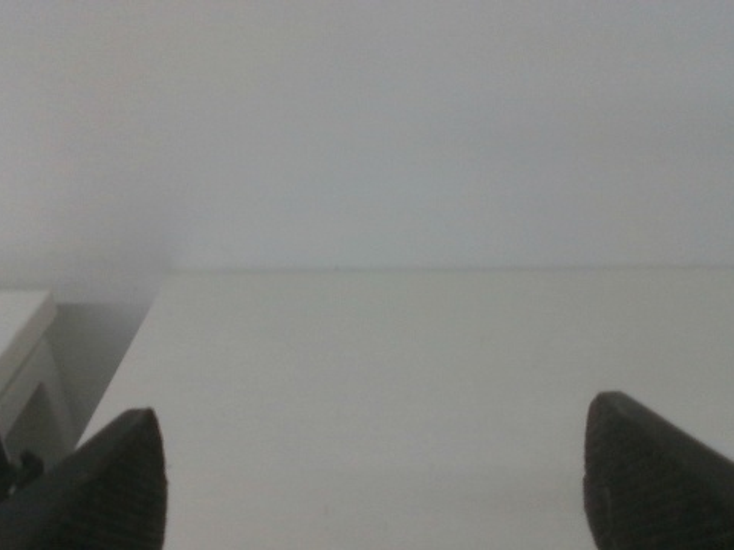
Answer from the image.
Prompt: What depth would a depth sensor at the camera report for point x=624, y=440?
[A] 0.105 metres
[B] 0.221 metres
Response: A

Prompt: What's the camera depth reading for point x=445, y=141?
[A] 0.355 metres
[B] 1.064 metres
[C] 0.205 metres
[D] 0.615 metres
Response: D

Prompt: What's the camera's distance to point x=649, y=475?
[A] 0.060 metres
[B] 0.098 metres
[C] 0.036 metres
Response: B

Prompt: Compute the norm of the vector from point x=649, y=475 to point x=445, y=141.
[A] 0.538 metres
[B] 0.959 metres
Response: A

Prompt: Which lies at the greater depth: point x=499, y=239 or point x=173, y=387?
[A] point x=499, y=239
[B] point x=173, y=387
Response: A

